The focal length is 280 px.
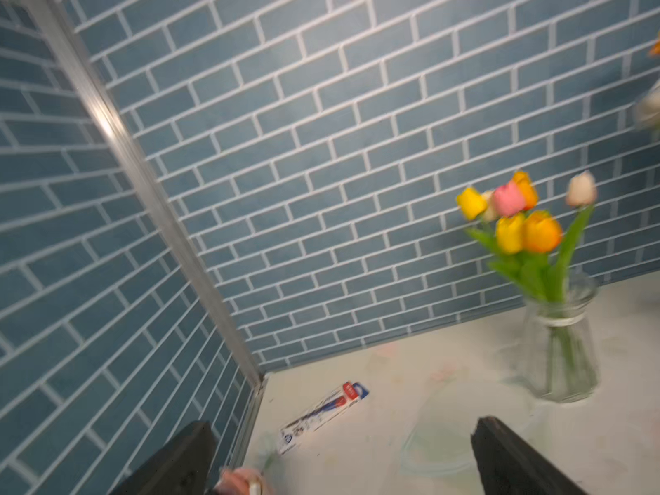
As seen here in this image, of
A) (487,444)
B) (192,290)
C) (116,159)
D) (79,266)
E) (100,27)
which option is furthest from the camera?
(192,290)

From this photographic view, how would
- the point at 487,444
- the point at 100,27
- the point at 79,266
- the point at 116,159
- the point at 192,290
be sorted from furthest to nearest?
the point at 192,290
the point at 116,159
the point at 100,27
the point at 79,266
the point at 487,444

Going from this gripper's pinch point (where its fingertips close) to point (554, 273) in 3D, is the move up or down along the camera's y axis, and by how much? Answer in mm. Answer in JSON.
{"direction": "up", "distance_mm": 23}

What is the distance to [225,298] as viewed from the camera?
0.649 metres

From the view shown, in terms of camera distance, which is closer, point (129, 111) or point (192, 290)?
point (129, 111)

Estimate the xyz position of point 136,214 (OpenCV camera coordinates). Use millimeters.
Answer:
(-373, -59, 561)

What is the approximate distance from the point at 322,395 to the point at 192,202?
1.539 ft

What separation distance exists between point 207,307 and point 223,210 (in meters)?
0.228

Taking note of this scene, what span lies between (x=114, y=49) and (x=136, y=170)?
0.177m

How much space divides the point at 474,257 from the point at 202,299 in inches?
24.82

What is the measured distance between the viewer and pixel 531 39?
0.480 m

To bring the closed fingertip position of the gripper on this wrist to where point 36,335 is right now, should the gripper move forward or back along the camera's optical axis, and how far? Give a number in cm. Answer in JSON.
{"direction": "forward", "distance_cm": 26.5}

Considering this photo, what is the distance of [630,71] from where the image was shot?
1.601 ft

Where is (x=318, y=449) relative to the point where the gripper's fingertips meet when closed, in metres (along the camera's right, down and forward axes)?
(-0.024, 0.289, 0.396)

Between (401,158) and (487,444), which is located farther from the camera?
(401,158)

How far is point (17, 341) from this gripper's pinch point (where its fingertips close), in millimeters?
447

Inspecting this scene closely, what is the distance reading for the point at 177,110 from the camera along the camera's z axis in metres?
0.517

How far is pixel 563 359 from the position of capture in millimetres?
385

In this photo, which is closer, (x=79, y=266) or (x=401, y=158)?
(x=79, y=266)

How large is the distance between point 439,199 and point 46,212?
0.656 meters

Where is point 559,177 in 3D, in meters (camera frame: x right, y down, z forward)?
(0.469, -0.132, 0.553)

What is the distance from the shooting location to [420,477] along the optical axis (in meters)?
0.391

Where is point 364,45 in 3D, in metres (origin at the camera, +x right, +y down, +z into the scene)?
(0.058, -0.315, 0.483)

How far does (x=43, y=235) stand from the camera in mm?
410

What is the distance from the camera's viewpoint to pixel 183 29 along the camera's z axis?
478 mm

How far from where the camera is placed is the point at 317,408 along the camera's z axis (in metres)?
0.573

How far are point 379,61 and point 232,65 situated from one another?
9.80 inches
